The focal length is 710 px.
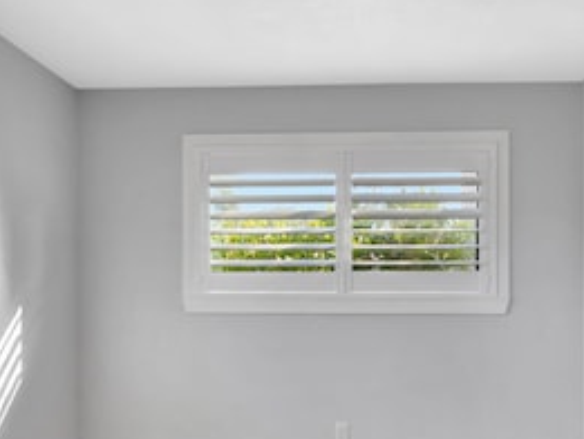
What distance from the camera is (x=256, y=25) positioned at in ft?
11.6

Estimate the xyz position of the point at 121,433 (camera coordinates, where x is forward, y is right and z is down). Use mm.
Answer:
(4488, -1100, 1394)

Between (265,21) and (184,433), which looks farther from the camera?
(184,433)

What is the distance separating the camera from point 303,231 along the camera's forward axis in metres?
4.49

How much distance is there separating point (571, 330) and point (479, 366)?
0.61 meters

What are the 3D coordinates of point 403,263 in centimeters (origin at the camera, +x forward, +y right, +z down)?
(442, 71, 29)

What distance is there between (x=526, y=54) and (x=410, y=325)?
1.71 metres

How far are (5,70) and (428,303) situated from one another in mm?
2709

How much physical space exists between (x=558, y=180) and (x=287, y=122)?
1.74 m

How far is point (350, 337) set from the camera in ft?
14.5

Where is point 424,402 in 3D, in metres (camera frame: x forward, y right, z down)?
(4.33, 0.84, 1.16)

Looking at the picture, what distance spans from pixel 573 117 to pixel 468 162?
705mm

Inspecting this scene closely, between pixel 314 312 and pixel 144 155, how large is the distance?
1.50 m

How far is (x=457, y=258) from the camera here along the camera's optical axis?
14.5 feet

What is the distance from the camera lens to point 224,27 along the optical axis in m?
3.57

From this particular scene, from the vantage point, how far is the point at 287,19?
3.43m

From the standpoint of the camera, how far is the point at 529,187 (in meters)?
4.43

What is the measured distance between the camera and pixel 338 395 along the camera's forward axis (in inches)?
173

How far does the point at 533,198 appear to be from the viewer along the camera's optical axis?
14.5 ft

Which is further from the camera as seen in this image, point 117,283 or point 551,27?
point 117,283

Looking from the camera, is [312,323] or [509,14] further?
[312,323]
